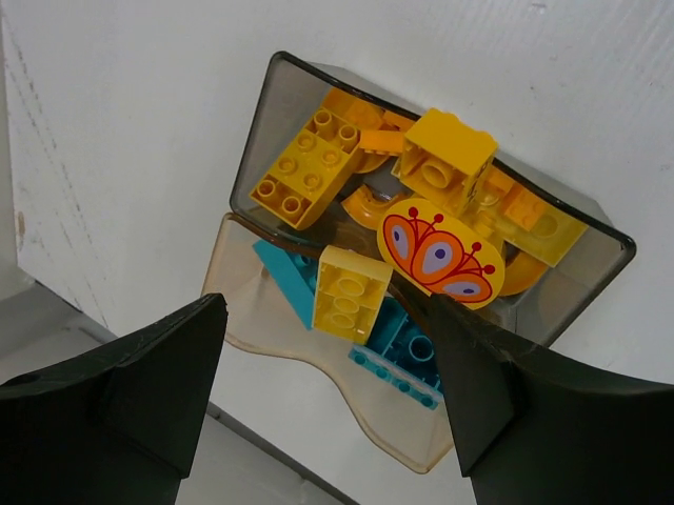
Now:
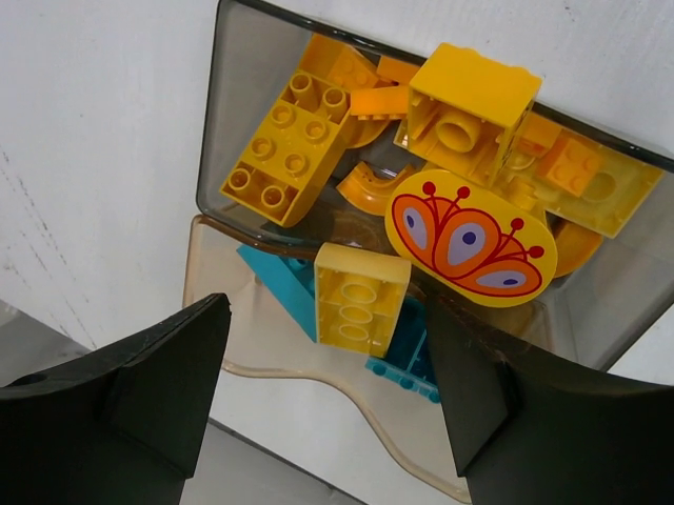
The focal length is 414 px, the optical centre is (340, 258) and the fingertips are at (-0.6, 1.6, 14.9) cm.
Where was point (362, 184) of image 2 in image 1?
[362, 203]
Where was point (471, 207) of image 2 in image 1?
[443, 230]
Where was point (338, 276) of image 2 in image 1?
[336, 271]
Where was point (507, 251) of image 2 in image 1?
[467, 267]
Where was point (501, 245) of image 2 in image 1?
[464, 262]
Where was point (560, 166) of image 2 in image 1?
[515, 207]
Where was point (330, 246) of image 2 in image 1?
[332, 248]
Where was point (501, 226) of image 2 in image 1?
[465, 247]
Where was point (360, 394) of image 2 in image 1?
[341, 376]
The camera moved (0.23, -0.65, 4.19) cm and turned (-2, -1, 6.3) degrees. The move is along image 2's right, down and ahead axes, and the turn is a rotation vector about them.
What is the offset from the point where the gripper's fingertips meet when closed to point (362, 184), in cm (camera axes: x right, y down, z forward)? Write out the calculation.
In image 1: (362, 203)
Lens distortion: small
Without the rotation = (362, 203) rotated by (2, 1, -6.3) degrees = (362, 186)
Shift in y = 186 - 184 = 2 px, too small to triangulate
Depth by eye ≈ 19.3 cm
Right of the camera = (x - centre x) · depth / focal length = (362 - 340) · 19.3 / 414 = 1.0 cm
Down from the camera = (y - centre y) · depth / focal length = (184 - 258) · 19.3 / 414 = -3.4 cm
Offset = (right, down, depth) - fingertips = (1.0, -3.4, 19.3) - (-0.6, 1.6, 14.9) = (1.6, -5.0, 4.4) cm
Between the fingers? no
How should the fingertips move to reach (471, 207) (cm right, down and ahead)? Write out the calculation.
In image 1: (443, 230)
Lens distortion: small
Without the rotation = (443, 230) rotated by (2, 1, -6.3) degrees = (447, 204)
Shift in x = 447 - 471 = -24 px
Pixels from centre = 447 - 340 = 107 px
Depth = (focal length · move right - pixels from centre · move ahead) / shift = (414 · 0.23 - 107 · 4.19) / (-24) = (95.22 - 448.33) / (-24) = -353.11 / (-24) = 14.7 cm
Right of the camera = (x - centre x) · depth / focal length = (471 - 340) · 14.7 / 414 = 4.7 cm
Down from the camera = (y - centre y) · depth / focal length = (207 - 258) · 14.7 / 414 = -1.8 cm
Offset = (right, down, depth) - fingertips = (4.7, -1.8, 14.7) - (-0.6, 1.6, 14.9) = (5.3, -3.4, -0.2) cm
Between the fingers? no
